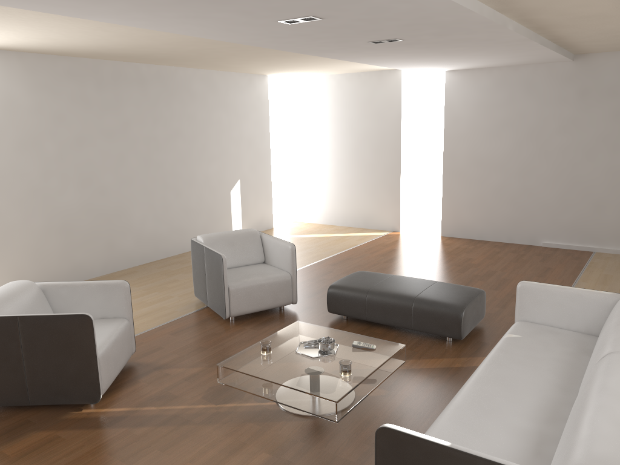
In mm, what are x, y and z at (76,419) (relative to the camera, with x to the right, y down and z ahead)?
(-1470, 1177, 3382)

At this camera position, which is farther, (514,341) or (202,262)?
(202,262)

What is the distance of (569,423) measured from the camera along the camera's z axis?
2.23 metres

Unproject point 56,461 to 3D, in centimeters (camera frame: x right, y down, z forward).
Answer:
(-140, 126, 296)

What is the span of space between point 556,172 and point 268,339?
5.48m

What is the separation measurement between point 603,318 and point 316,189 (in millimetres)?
6515

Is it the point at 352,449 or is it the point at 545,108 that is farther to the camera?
the point at 545,108

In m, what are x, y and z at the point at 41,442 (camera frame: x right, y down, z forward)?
(-1.57, 1.23, 3.14)

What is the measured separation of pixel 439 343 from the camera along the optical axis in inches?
173

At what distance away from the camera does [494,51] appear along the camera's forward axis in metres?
5.79

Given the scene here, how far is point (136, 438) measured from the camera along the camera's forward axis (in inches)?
125

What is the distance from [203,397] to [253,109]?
5.99 meters

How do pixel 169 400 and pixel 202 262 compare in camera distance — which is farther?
pixel 202 262

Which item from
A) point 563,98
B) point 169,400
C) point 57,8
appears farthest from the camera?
point 563,98

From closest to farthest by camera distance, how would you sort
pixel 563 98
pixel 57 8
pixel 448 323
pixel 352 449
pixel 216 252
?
pixel 352 449 < pixel 57 8 < pixel 448 323 < pixel 216 252 < pixel 563 98

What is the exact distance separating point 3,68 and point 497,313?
18.0 ft

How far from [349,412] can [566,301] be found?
1718 mm

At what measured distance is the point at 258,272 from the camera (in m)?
5.24

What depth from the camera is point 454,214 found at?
8.29 meters

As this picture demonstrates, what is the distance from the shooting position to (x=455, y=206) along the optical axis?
8264 millimetres

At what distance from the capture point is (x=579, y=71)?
276 inches

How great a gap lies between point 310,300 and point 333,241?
9.21 feet

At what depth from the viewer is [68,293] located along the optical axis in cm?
404
